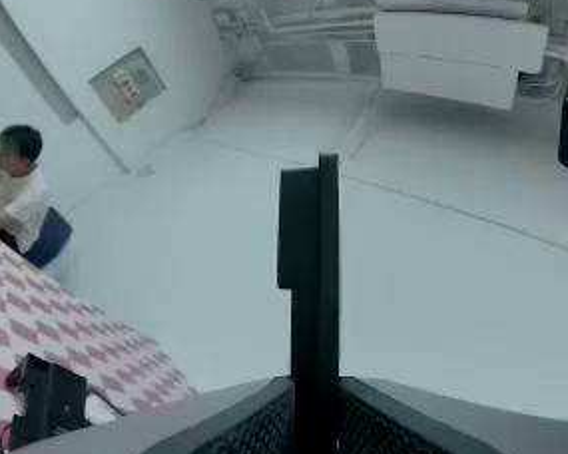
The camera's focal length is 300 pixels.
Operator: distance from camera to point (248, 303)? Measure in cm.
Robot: 142.5 centimetres
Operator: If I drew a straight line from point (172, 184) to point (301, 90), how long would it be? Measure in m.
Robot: 1.401 metres
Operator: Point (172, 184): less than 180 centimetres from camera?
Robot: Nope
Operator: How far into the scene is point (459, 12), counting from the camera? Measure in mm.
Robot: 1250 millimetres
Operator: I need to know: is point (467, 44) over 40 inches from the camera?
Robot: Yep
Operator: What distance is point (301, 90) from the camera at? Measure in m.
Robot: 2.594 metres
